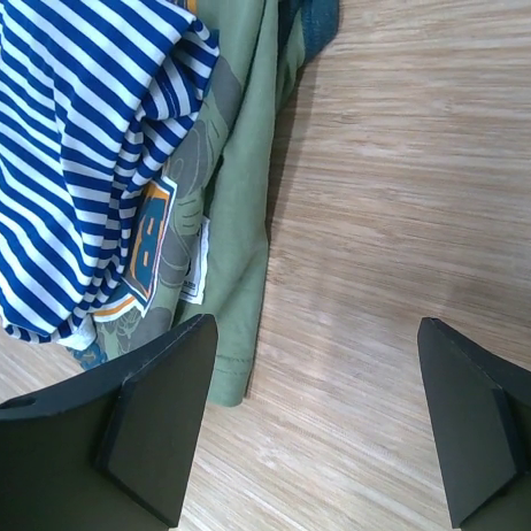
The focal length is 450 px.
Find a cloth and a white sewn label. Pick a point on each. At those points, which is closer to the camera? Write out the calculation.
Cloth: at (82, 91), depth: about 17.6 cm
White sewn label: at (194, 286), depth: about 20.4 cm
Comparison: 17.6 < 20.4
Answer: cloth
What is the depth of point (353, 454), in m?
0.185
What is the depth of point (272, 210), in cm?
20.7
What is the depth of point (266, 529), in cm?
21.3
